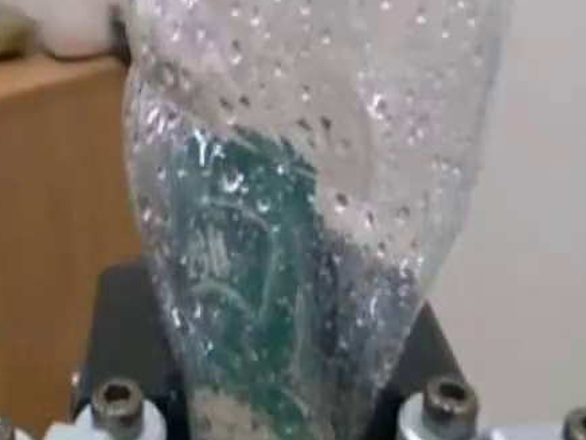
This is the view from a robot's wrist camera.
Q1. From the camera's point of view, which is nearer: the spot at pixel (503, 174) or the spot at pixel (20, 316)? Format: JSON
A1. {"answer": "spot at pixel (20, 316)"}

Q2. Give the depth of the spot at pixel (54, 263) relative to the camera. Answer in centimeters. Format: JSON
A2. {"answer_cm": 64.1}

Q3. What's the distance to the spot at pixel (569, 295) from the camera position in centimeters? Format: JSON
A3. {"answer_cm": 71.3}

